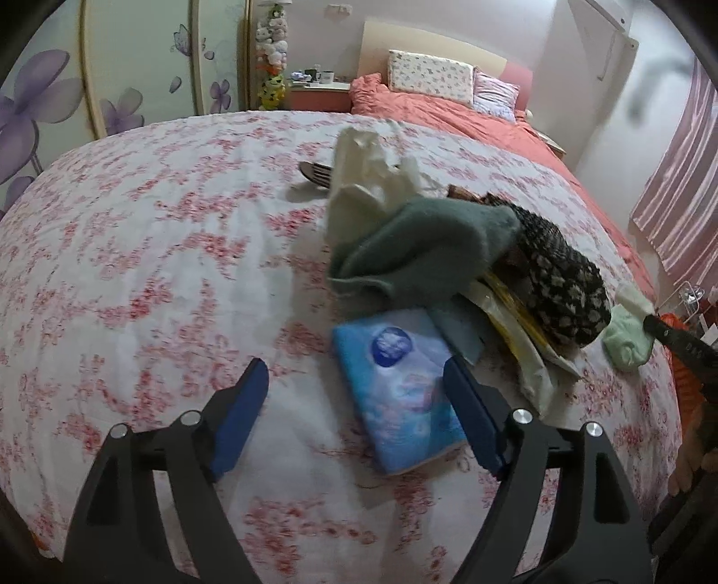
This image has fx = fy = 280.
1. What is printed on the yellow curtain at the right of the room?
The curtain at the right is pink, not yellow, and it has stripes.
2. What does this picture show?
A bedroom seen past two dark gripper jaws, with a pile of cloths, wrappers and a blue pack on a floral sheet.
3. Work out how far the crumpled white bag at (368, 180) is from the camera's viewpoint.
14.0 cm
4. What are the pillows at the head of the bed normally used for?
They are used to support the head while resting or sleeping.
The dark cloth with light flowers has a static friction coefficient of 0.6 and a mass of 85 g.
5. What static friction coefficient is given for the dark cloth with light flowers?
0.6
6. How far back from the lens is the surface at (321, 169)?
22.5 cm
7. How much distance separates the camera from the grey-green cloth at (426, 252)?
13.4 cm
